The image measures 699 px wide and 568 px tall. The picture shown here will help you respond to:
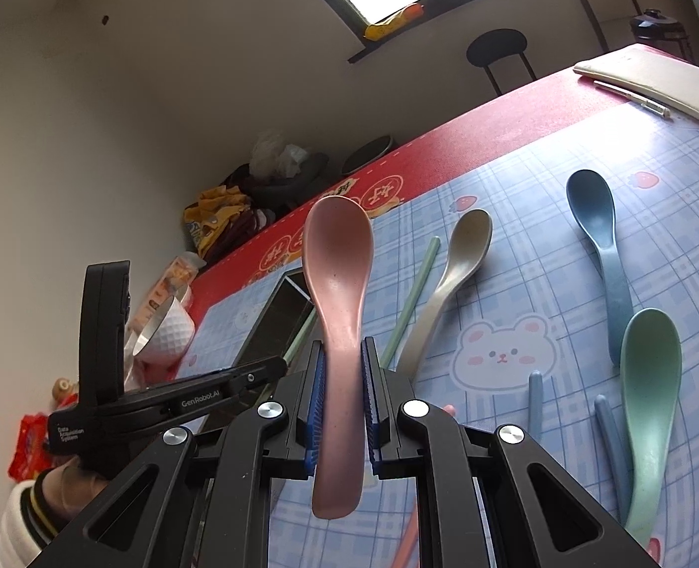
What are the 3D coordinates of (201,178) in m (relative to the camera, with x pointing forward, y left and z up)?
(1.165, 0.638, 0.452)

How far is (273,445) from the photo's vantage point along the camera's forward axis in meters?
0.067

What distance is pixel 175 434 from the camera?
6.2cm

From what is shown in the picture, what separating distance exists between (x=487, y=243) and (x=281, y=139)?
1030 mm

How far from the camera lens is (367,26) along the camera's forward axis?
91.0 cm

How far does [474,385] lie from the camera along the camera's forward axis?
161 mm

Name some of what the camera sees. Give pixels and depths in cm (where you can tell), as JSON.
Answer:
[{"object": "matte pink spoon", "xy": [339, 274], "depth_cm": 13.9}, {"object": "green spoon", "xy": [647, 404]}, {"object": "blue spoon", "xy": [598, 240], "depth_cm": 14.2}]

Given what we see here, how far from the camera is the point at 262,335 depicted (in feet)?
0.960

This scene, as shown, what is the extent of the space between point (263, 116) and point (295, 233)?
35.55 inches

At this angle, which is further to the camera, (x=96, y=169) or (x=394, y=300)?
(x=96, y=169)

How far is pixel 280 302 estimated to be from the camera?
31.5 cm

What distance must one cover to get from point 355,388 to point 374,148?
1.100 m

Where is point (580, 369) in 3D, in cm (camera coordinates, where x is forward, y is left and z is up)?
(12.3, -12.1, -4.5)

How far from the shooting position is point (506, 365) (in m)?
0.156

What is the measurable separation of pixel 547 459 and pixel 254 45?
54.18 inches

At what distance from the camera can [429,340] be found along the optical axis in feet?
0.611

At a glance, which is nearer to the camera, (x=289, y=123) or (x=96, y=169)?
(x=96, y=169)

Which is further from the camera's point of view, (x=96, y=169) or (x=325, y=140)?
(x=325, y=140)
